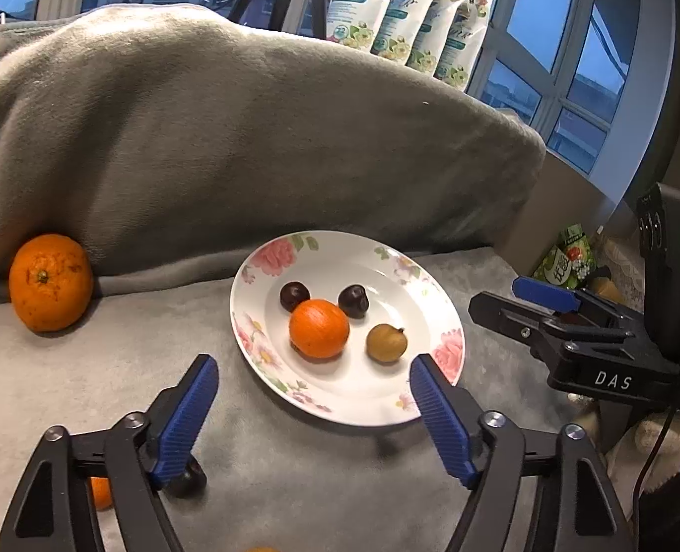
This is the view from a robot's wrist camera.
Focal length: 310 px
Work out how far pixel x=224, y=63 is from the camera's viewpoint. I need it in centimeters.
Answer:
13.7 cm
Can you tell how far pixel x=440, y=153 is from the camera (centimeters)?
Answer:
26.9 cm
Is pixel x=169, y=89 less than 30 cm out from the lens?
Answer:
Yes
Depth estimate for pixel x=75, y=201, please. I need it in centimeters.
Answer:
14.7 cm
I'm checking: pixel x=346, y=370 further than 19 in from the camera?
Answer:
No
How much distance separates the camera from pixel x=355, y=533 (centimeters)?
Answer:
12.5 cm
